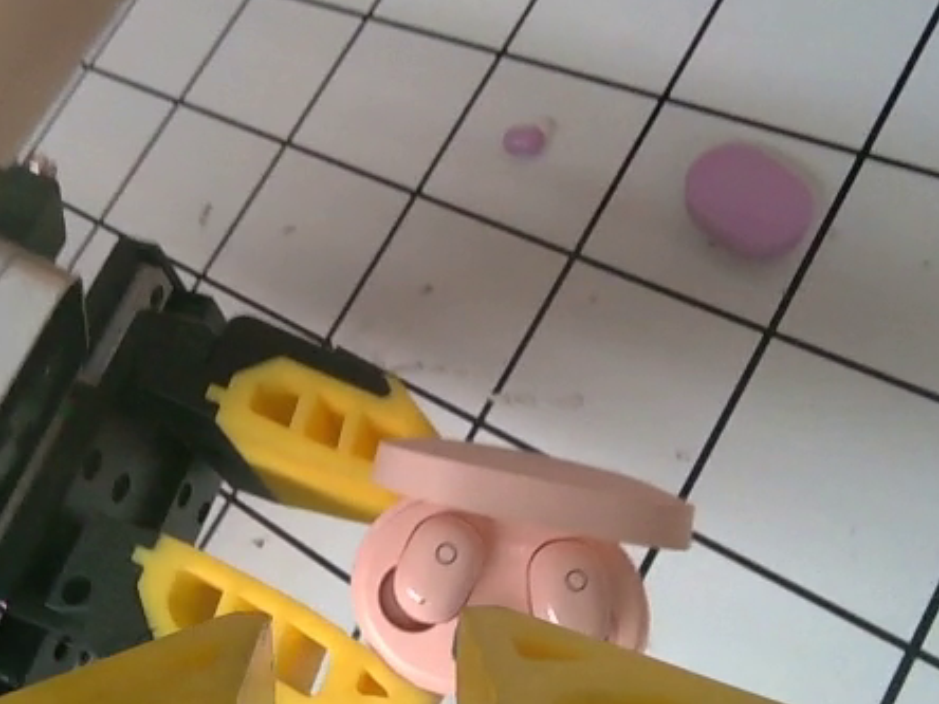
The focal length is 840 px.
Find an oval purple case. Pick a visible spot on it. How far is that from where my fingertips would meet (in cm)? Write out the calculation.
Where the fingertips would meet: pixel (364, 653), depth ≈ 9.3 cm
Oval purple case: pixel (749, 199), depth ≈ 38.4 cm
Forward = object depth − fingertip depth = 38.4 − 9.3 = 29.1 cm
Right of the fingertips ≈ 18.4 cm
Down from the fingertips ≈ -10.1 cm
Straight-line distance = √(forward² + right² + down²) = √(29.1² + 18.4² + (-10.1)²) = 35.9 cm
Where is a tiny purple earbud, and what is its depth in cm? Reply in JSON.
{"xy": [525, 140], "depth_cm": 45.3}
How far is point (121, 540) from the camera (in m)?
0.164
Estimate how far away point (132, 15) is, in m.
0.625
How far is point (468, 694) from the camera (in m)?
0.084
